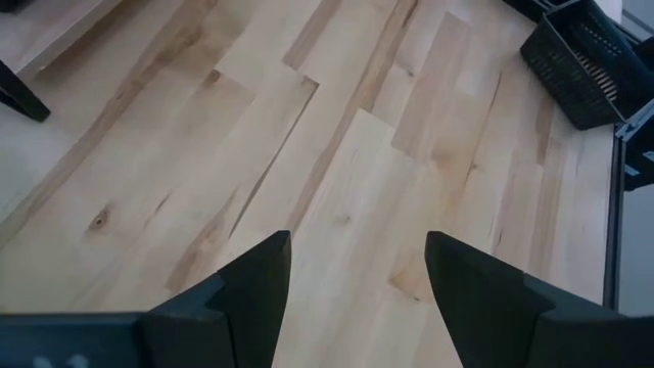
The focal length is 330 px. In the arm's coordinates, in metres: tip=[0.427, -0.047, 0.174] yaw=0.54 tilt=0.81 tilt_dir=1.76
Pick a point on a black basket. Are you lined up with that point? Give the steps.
Black basket: at (555, 51)
Going straight down, the gripper lands at: (270, 292)
Gap right in the picture ≈ 0.306 m
Gap up in the picture ≈ 0.276 m
Picture right, in the arm's axes = (cos(yaw), sin(yaw)) = (cos(0.54), sin(0.54)) = (0.858, 0.514)
Picture up, in the arm's axes = (-sin(yaw), cos(yaw)) = (-0.514, 0.858)
Move = gap right · picture right + gap up · picture up = 0.306 · (0.858, 0.514) + 0.276 · (-0.514, 0.858) = (0.121, 0.394) m
New position = tip + move = (0.427, -0.047) + (0.121, 0.394) = (0.548, 0.347) m
Distance to move = √(0.121² + 0.394²) = 0.412 m
Lined up (within 0.02 m)? 0.412 ≥ 0.02, so no
